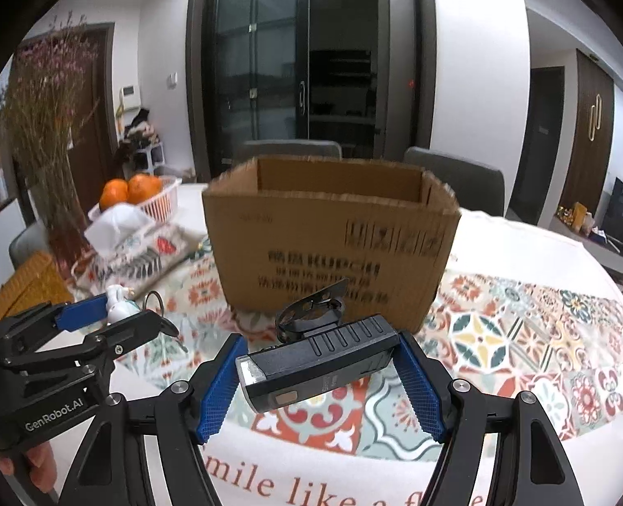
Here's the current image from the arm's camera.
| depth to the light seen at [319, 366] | 0.088 m |
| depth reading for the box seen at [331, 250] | 0.213 m |
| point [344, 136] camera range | 3.024 m |
